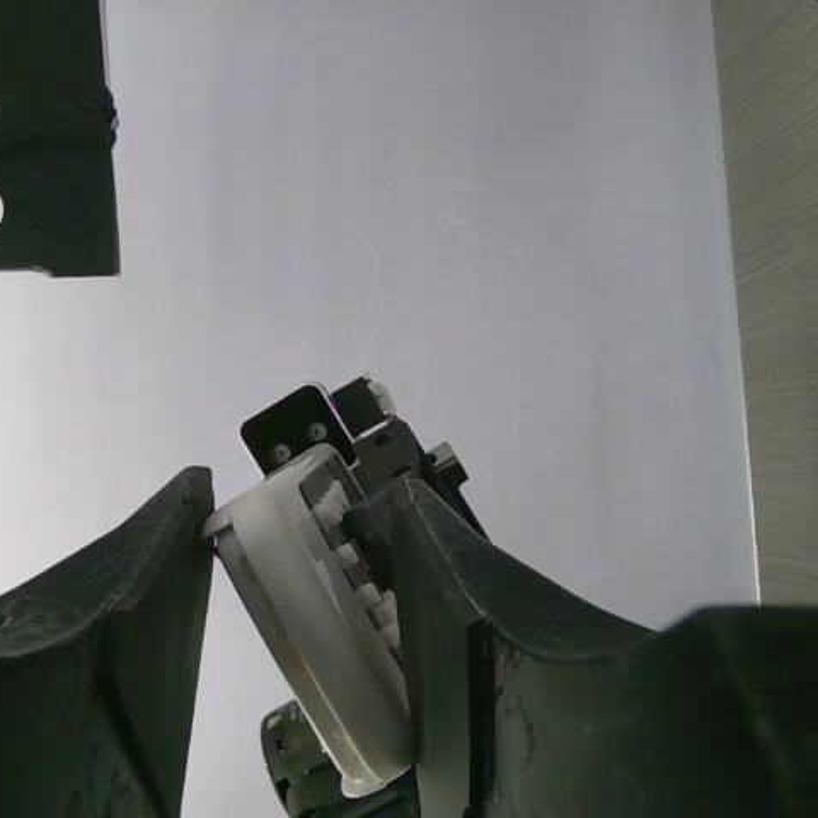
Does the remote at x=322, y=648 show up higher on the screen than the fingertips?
No.
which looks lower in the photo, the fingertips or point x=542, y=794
Point x=542, y=794.
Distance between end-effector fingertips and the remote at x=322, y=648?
Roughly 0.039 m.
